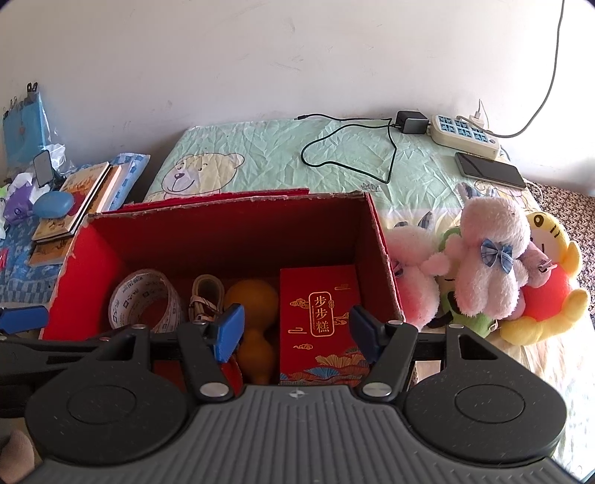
Pixel column 493, row 286 is less than 30cm from camera, true?
A: Yes
B: No
A
Tell me the distance from the camera to pixel column 108, row 213.
A: 13.4cm
B: 23.8cm
C: 75.8cm
D: 42.5cm
B
Say which is more distant from the camera: pixel column 532, row 202 or pixel column 205, row 59.
A: pixel column 205, row 59
B: pixel column 532, row 202
A
I want to know how far pixel column 240, row 379 is from the camera.
A: 5.9cm
B: 14.4cm
C: 9.2cm
D: 22.5cm
D
Tell me the distance from the camera to pixel column 465, row 286.
A: 15.0cm
B: 22.0cm
B
Tell me the distance between pixel column 493, row 286 and pixel column 532, row 202.
A: 38.8cm
B: 22.1cm
A
Tell me how far it is between pixel column 205, row 59 and pixel column 90, row 200.
A: 38.3cm
B: 19.3cm
A
Check whether the distance from the camera to pixel column 90, row 200 exceeds 30cm.
A: Yes
B: No
A
